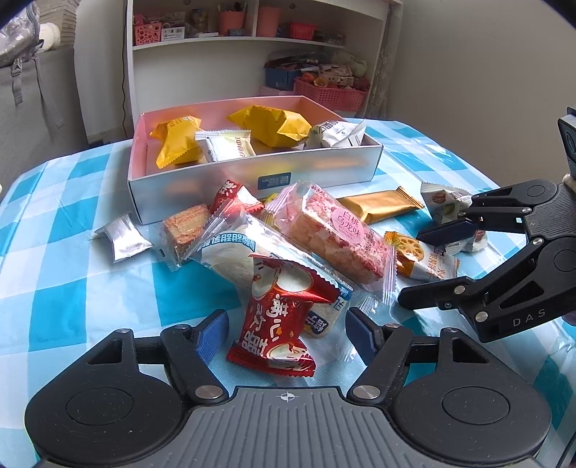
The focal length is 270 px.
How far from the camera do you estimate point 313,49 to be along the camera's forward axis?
108.2 cm

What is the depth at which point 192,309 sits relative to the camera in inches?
6.49

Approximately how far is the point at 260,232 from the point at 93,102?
1.184m

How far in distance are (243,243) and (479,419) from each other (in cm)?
13.9

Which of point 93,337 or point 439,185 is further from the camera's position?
point 439,185

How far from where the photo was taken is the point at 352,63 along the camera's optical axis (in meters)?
0.959

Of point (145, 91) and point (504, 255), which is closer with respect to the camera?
point (504, 255)

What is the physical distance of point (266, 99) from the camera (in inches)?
14.34

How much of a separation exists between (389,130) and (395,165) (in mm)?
186

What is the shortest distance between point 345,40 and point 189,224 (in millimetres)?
1331

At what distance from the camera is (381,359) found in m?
0.075

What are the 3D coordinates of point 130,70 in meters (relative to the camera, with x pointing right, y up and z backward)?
(-0.473, 0.535, -0.567)

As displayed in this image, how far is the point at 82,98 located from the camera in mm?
735

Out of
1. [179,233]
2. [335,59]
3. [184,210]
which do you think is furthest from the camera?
[335,59]

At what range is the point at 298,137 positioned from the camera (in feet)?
0.957

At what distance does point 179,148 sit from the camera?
253 mm

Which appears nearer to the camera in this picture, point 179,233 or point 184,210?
point 179,233

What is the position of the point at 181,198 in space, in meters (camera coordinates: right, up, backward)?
(-0.090, 0.043, -0.212)

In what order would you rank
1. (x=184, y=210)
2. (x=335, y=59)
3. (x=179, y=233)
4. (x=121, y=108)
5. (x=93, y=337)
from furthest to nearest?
(x=335, y=59)
(x=121, y=108)
(x=184, y=210)
(x=179, y=233)
(x=93, y=337)

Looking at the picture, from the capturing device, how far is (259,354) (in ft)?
0.425

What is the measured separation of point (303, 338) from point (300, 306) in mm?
32

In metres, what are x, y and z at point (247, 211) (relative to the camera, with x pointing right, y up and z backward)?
(-0.028, 0.026, -0.179)

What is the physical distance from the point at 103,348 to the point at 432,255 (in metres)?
0.224
